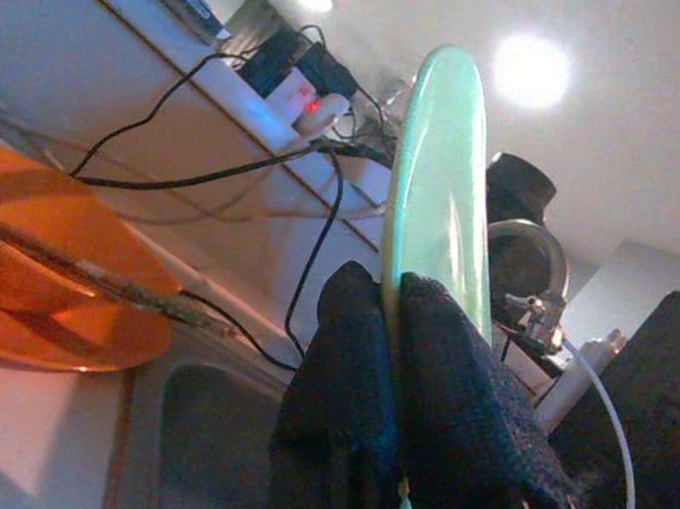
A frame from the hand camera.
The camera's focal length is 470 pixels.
- Who's closer to the camera, the spot at pixel <373, 160> or the spot at pixel <47, 501>? Answer in a sentence.
- The spot at pixel <373, 160> and the spot at pixel <47, 501> differ in depth, and the closer of them is the spot at pixel <47, 501>.
- Checking: how far is the spot at pixel <441, 434> from the spot at pixel <547, 236>? Answer in a sentence.
- The spot at pixel <547, 236> lies at a distance from the spot at pixel <441, 434> of about 45.4 cm.
- depth from camera for the spot at pixel <441, 434>
Answer in a sentence.
- Seen from the camera, the spot at pixel <441, 434> lies at a depth of 6.0 cm.
- Depth of the spot at pixel <192, 79> from the viewer? Answer in a sentence.
- The range from the camera to the spot at pixel <192, 79> is 46.3 cm.
- I need the actual distance from the spot at pixel <373, 160> to the spot at pixel <7, 100>, not the on-screen one. Answer in a sentence.
- A string stretched from the spot at pixel <373, 160> to the spot at pixel <7, 100> would measure 36.8 cm.
- Camera distance of the spot at pixel <547, 236>? Answer in a sentence.
- The range from the camera to the spot at pixel <547, 236> is 46.6 cm.
- Is distance camera to the spot at pixel <23, 323> smaller than 50 cm?
- Yep.
